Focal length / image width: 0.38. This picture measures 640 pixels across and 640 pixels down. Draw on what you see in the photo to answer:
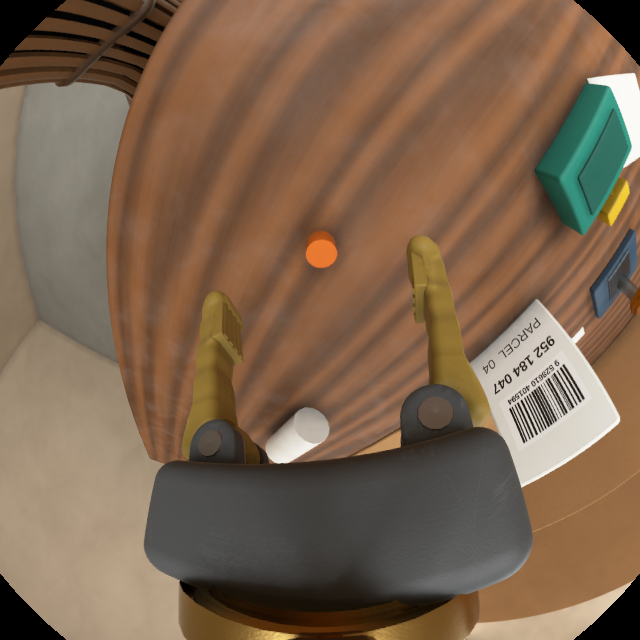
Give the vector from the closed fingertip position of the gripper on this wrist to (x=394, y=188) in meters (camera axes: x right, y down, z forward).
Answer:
(0.055, -0.073, 0.019)

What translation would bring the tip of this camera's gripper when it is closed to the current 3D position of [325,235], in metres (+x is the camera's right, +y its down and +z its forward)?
(0.006, -0.039, 0.034)

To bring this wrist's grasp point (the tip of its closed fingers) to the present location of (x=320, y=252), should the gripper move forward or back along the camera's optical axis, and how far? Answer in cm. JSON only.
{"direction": "forward", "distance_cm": 3.3}

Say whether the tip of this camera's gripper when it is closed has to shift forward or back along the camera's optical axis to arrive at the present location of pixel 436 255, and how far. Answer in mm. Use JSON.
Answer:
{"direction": "back", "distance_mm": 31}

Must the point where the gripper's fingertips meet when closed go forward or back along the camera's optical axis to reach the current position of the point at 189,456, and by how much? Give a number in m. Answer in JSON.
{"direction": "back", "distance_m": 0.073}

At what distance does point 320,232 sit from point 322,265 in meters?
0.025

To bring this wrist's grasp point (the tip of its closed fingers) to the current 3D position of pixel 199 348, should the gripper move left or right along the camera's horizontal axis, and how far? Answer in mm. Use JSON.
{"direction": "left", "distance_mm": 54}

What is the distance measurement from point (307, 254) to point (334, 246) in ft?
0.065

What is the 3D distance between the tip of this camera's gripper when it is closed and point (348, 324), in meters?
0.109

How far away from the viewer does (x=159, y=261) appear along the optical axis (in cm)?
18.1

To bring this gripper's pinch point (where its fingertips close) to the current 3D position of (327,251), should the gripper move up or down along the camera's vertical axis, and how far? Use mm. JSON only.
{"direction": "up", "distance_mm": 27}

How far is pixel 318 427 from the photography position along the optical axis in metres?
0.320

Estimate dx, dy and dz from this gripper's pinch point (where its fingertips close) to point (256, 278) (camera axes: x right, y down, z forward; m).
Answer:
(-0.051, -0.014, 0.065)

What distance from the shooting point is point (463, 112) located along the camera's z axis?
10.9cm

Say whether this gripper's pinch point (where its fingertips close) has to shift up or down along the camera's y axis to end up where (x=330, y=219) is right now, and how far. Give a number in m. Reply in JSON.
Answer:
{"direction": "up", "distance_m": 0.052}

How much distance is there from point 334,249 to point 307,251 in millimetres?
19

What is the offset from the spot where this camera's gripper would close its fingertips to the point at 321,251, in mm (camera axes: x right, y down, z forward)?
(3, -27, 33)

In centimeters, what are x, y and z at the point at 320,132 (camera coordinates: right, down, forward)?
(0.0, -12.1, 12.7)

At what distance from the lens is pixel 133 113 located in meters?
0.096

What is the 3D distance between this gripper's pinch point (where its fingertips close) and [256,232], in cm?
7.5
